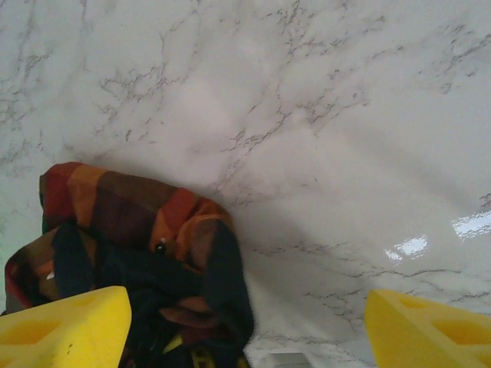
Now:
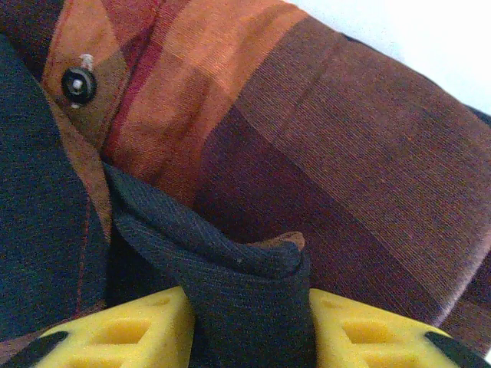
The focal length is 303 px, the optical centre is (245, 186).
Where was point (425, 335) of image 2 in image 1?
on the gripper
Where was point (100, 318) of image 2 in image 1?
on the gripper
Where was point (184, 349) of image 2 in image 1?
on the gripper
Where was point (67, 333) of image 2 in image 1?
on the gripper
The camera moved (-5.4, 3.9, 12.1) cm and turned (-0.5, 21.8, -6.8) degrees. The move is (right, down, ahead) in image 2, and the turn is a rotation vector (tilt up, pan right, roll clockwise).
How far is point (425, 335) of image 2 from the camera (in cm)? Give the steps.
Match in image 1: it moves with the camera, so can't triangulate
Estimated depth ≈ 6.2 cm
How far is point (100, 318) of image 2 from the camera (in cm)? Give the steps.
Match in image 1: it moves with the camera, so can't triangulate
Estimated depth ≈ 7.0 cm
